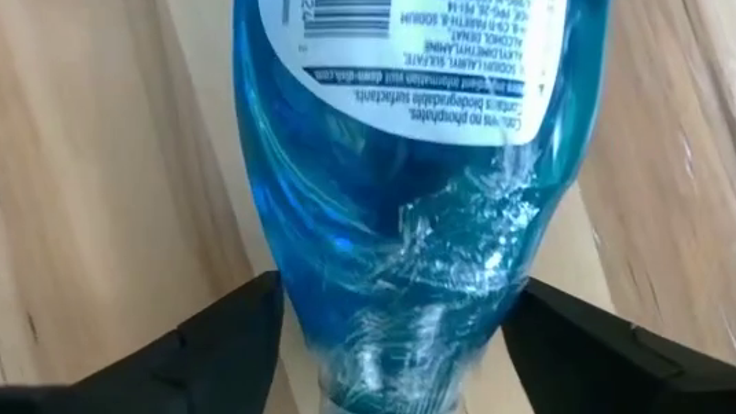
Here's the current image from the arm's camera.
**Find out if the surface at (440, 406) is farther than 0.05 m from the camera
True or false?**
true

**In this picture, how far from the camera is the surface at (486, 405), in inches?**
approx. 4.7 in

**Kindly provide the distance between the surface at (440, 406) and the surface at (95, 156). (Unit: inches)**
approx. 4.2 in

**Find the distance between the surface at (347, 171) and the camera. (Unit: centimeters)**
approx. 7.4 cm

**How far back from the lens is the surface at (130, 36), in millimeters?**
approx. 116 mm

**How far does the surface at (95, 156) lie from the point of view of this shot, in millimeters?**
approx. 117 mm

